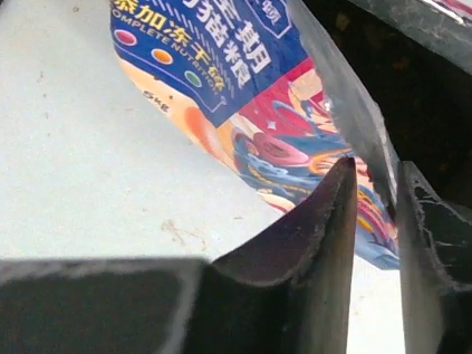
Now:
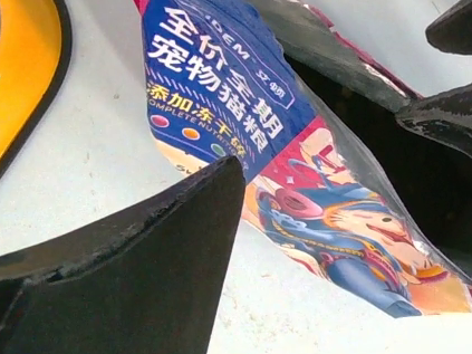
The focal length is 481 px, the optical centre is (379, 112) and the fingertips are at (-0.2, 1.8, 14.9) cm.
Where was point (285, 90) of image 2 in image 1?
[281, 13]
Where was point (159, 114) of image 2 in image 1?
[124, 29]
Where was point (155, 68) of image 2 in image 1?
out of view
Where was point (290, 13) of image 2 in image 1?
out of view
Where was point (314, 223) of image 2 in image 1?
[296, 170]
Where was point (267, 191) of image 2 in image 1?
[244, 133]
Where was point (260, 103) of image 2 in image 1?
[246, 28]
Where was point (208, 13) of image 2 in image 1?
out of view
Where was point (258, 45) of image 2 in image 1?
out of view
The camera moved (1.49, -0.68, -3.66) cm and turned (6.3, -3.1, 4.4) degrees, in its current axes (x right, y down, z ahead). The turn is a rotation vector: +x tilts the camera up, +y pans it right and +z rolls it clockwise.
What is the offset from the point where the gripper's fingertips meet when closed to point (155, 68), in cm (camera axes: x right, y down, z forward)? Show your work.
Match in image 1: out of view, so can't triangulate
Depth by eye ≈ 25.5 cm
Right of the camera = (x − centre x) × depth ÷ focal length = (155 − 379) × 25.5 ÷ 481 = -11.9 cm
Down from the camera = (y − centre y) × depth ÷ focal length = (68 − 112) × 25.5 ÷ 481 = -2.3 cm
From the fingertips = (right, down, depth) − fingertips = (-11.9, -2.3, 25.5) − (-0.2, 1.8, 14.9) = (-11.7, -4.1, 10.6) cm
Between the fingers? no
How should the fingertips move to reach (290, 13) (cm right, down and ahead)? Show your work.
Match in image 1: out of view, so can't triangulate
Depth by eye ≈ 17.2 cm
Right of the camera = (x − centre x) × depth ÷ focal length = (290 − 379) × 17.2 ÷ 481 = -3.2 cm
Down from the camera = (y − centre y) × depth ÷ focal length = (13 − 112) × 17.2 ÷ 481 = -3.5 cm
From the fingertips = (right, down, depth) − fingertips = (-3.2, -3.5, 17.2) − (-0.2, 1.8, 14.9) = (-3.0, -5.3, 2.3) cm
Between the fingers? no
